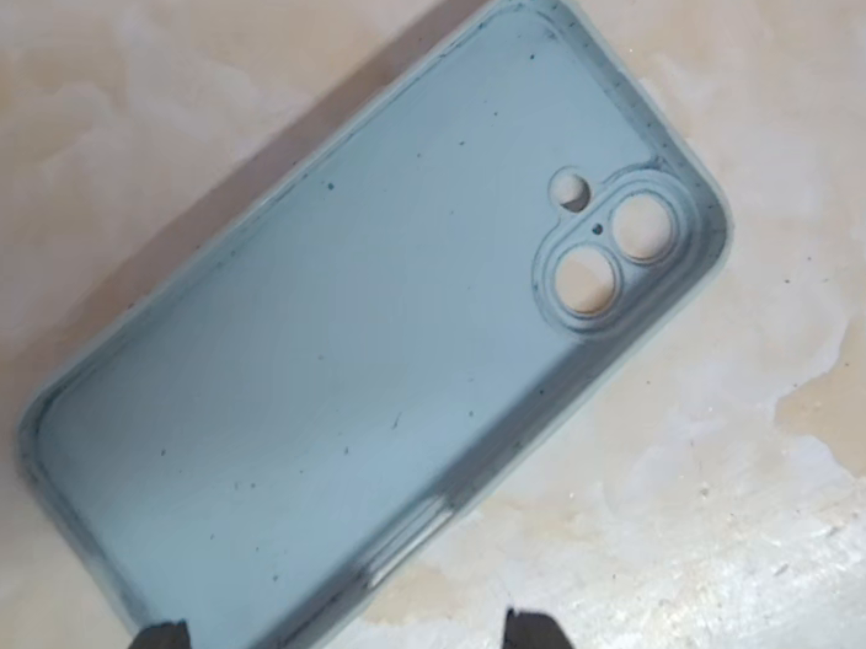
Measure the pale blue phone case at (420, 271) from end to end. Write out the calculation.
Real size ~ 15.3 cm
Endpoints: (94, 576), (629, 78)
Apparent size = sqrt((629 - 94)**2 + (576 - 78)**2) = 731 px
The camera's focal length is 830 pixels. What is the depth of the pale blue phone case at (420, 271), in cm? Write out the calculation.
Distance from the camera = focal length * real size / apparent size = 830 * 15.3 / 731 = 17.4 cm
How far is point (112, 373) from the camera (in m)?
0.175
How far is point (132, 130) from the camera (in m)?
0.179
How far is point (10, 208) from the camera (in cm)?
17.5
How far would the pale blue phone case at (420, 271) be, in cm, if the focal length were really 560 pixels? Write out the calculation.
Distance from the camera = focal length * real size / apparent size = 560 * 15.3 / 731 = 11.7 cm
